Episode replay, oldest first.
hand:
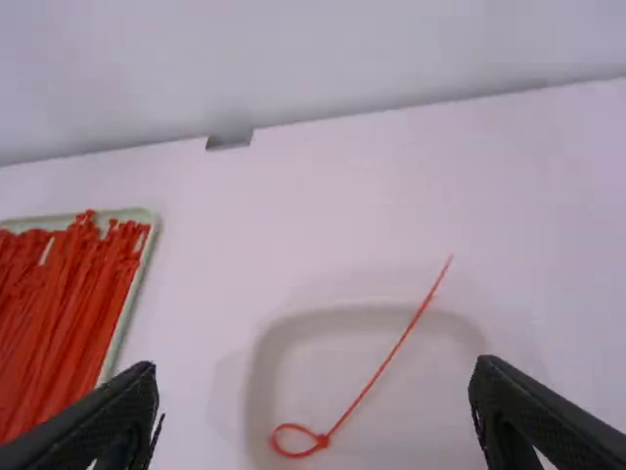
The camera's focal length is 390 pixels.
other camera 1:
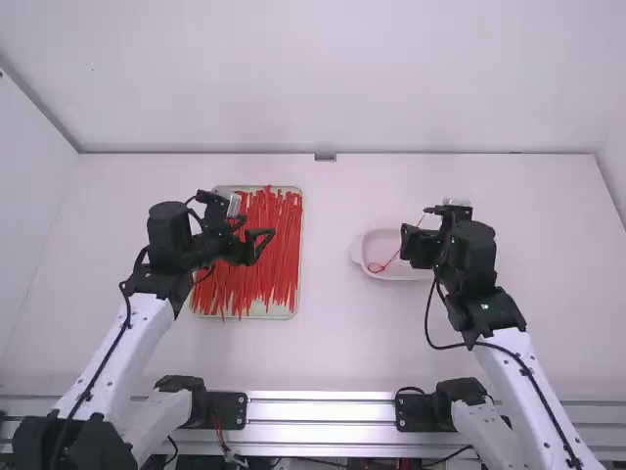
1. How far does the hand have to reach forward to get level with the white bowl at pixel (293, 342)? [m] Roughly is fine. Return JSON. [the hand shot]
{"estimate_m": 0.19}
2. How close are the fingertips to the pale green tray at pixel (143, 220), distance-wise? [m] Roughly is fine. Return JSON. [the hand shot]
{"estimate_m": 0.43}
